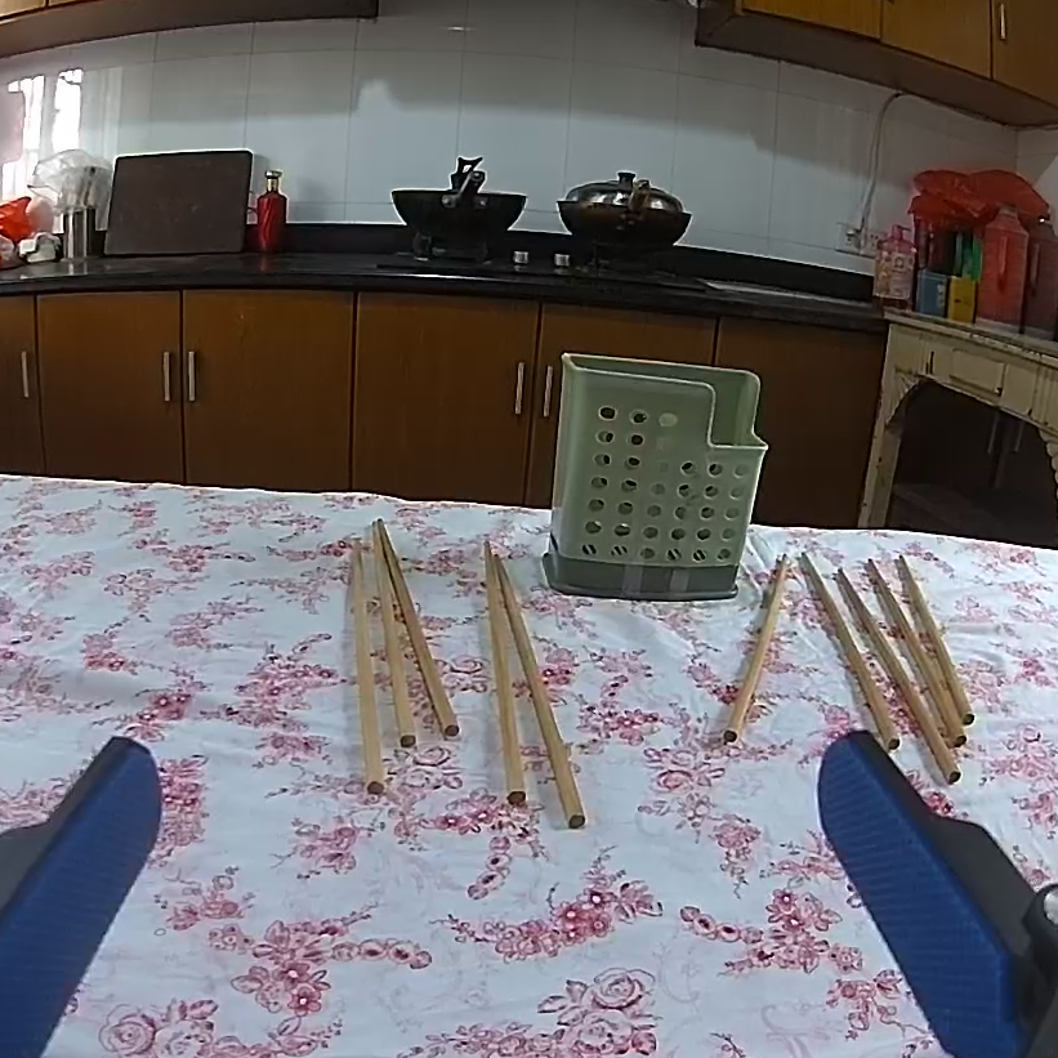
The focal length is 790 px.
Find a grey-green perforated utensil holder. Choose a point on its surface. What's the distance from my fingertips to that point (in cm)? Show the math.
Where the fingertips would meet: pixel (493, 731), depth ≈ 13.1 cm
Grey-green perforated utensil holder: pixel (659, 455), depth ≈ 46.7 cm
Forward = object depth - fingertip depth = 46.7 - 13.1 = 33.6 cm
Right of the fingertips ≈ 9.9 cm
Down from the fingertips ≈ -7.6 cm
Straight-line distance = √(forward² + right² + down²) = √(33.6² + 9.9² + (-7.6)²) = 35.8 cm
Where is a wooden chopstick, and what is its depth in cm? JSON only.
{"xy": [852, 652], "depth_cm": 43.6}
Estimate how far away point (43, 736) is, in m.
0.305
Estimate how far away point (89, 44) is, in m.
1.798
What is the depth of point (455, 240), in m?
1.733
